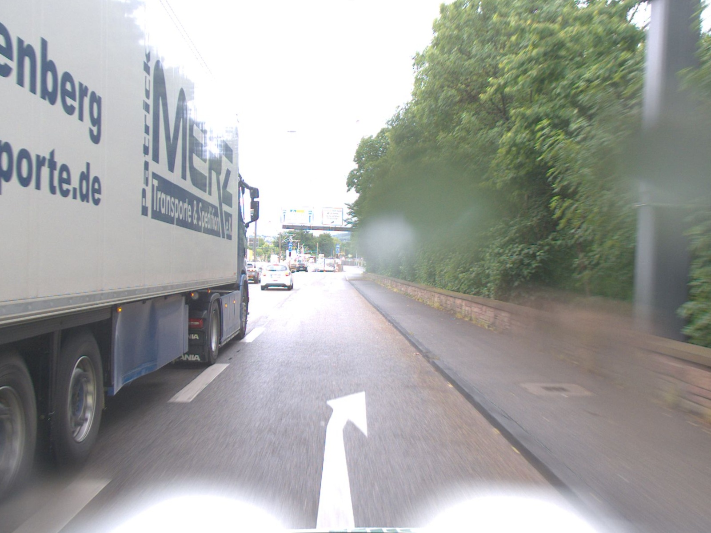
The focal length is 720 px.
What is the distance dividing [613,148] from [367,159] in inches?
1963

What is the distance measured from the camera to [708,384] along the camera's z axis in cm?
709

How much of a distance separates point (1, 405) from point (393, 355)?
8.64m

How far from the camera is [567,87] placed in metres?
14.4

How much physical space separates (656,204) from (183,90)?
6491 millimetres

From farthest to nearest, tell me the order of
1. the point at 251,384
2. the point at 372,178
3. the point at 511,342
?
the point at 372,178 > the point at 511,342 > the point at 251,384

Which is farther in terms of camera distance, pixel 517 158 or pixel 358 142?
pixel 358 142

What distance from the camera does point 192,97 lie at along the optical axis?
8453 millimetres

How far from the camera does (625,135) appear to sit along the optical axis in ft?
43.3

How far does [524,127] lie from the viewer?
1463 centimetres

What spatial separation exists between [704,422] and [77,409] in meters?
5.43

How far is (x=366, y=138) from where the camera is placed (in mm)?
61444

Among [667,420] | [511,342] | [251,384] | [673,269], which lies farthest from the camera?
[511,342]

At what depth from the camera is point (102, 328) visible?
541 cm

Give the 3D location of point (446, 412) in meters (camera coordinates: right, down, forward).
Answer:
(0.94, 1.44, 7.45)

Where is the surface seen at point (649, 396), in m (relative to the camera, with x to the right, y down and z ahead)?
(3.22, 1.36, 7.88)

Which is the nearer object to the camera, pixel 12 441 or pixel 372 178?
pixel 12 441

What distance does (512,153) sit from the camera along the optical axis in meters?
16.1

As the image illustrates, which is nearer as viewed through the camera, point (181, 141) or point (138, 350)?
point (138, 350)

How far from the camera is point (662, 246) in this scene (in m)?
9.91

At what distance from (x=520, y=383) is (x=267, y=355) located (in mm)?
4649

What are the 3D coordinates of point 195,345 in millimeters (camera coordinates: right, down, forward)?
(-2137, 1009, 9549)

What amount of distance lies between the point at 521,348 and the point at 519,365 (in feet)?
6.33
